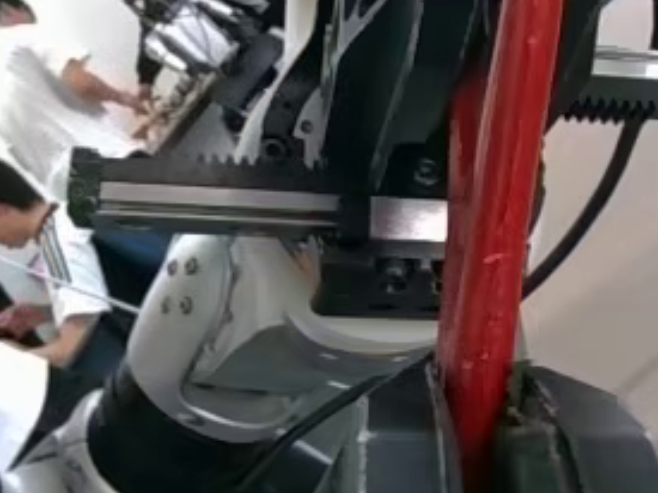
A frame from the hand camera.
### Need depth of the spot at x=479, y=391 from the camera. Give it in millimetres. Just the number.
78

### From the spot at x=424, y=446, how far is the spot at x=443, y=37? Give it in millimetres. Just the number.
48

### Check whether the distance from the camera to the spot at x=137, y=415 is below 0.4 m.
yes

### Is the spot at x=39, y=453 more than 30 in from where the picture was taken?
no

